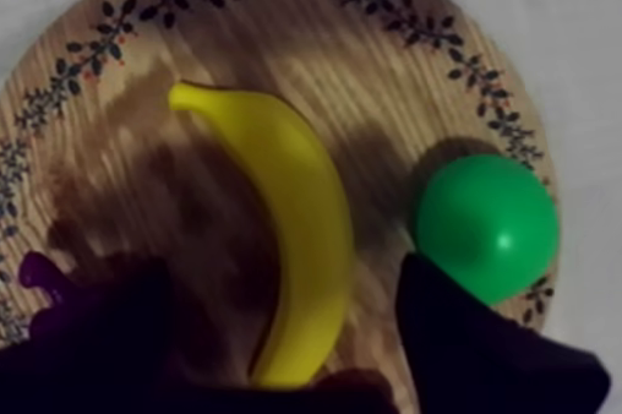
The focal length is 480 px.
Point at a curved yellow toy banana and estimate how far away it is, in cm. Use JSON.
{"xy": [274, 146], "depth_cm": 18.4}
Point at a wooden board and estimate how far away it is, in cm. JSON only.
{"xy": [108, 188], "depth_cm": 19.9}
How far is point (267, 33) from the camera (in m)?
0.202
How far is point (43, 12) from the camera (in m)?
0.185
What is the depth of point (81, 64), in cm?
18.7
